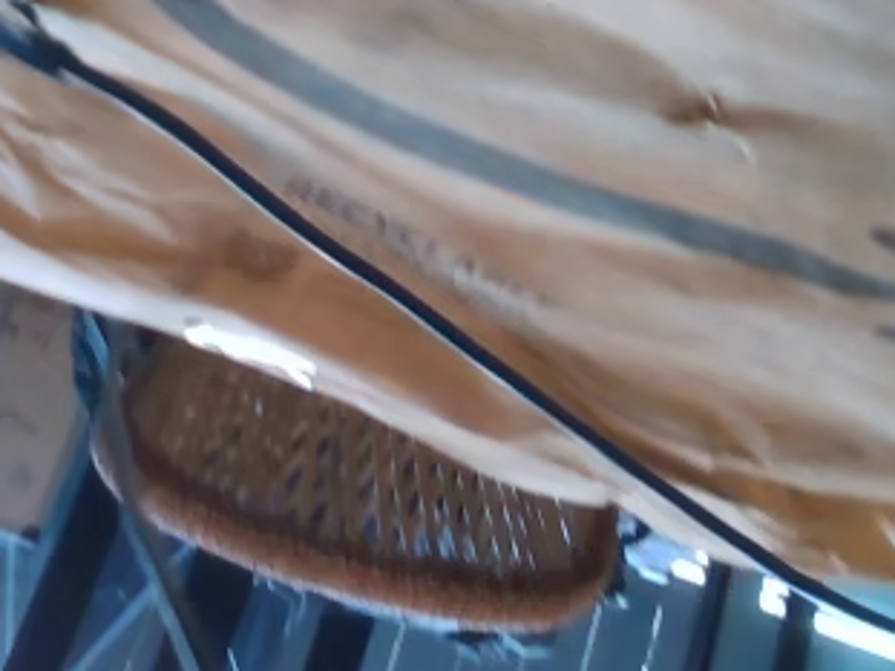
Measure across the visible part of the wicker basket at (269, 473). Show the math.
Real size ≈ 48.0 cm
Opposite edges: (127, 422), (598, 601)
Apparent size = √((598 − 127)² + (601 − 422)²) = 504 px
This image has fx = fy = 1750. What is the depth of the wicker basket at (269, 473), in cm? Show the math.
Distance = focal length × real size ÷ apparent size = 1750 × 48.0 ÷ 504 = 166.7 cm
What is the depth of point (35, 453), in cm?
254.4
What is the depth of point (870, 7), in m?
0.334
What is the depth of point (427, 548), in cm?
159.8
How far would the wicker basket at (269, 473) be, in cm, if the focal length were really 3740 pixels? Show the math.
Distance = focal length × real size ÷ apparent size = 3740 × 48.0 ÷ 504 = 356.2 cm
